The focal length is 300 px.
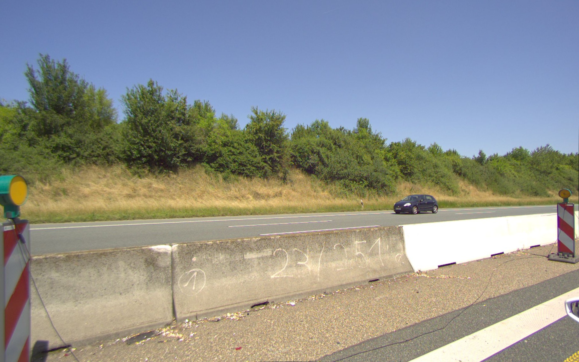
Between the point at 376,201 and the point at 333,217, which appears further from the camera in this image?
the point at 376,201

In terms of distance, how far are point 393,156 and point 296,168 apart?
1566cm

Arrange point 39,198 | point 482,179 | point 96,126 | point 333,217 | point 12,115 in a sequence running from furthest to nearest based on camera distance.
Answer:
point 482,179
point 96,126
point 12,115
point 39,198
point 333,217

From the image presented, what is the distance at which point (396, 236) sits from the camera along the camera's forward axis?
5315 millimetres

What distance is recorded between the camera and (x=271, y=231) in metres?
10.8

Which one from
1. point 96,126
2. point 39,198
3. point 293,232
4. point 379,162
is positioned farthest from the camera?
point 379,162

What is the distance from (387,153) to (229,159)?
22.5 meters

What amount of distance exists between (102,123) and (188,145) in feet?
23.1

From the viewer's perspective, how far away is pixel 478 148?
56.0 m

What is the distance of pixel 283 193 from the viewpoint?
28.6 m

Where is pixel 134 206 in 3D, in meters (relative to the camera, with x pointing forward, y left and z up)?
(18.29, 9.68, -1.36)

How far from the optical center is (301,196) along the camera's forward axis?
29.3 m

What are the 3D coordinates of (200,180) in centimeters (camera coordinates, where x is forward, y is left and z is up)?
(2618, 806, 24)

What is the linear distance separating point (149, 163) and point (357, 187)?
2091cm

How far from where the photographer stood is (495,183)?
49714 millimetres

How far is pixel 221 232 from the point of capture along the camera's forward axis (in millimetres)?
10760

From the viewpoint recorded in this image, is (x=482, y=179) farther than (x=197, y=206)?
Yes

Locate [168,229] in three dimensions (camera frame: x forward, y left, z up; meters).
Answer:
(11.76, 4.88, -1.76)

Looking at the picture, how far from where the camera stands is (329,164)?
33.3 m

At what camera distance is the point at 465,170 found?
5079 centimetres

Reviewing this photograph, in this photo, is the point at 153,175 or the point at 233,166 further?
the point at 233,166

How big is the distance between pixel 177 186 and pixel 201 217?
26.4ft

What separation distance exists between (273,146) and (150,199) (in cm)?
1340
